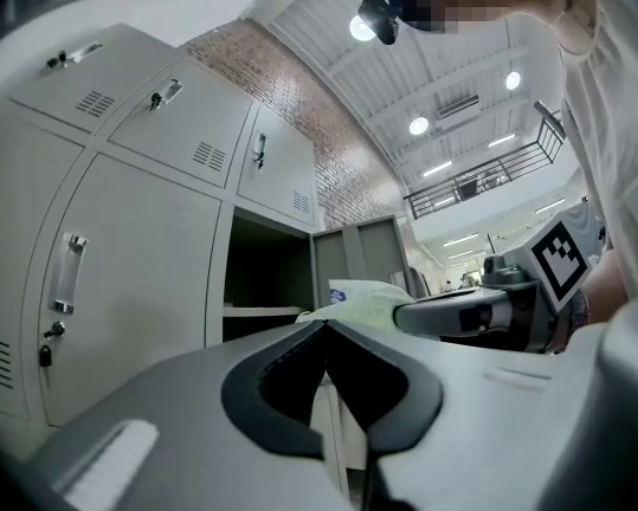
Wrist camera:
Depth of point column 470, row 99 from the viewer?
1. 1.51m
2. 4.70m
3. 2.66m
3

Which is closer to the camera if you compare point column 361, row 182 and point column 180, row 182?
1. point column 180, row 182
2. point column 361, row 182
1

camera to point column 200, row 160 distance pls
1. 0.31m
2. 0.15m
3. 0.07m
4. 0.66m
1

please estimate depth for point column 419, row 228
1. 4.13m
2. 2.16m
1

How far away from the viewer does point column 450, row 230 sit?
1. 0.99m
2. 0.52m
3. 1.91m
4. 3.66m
4

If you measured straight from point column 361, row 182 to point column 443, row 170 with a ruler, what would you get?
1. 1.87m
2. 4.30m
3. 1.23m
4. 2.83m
2

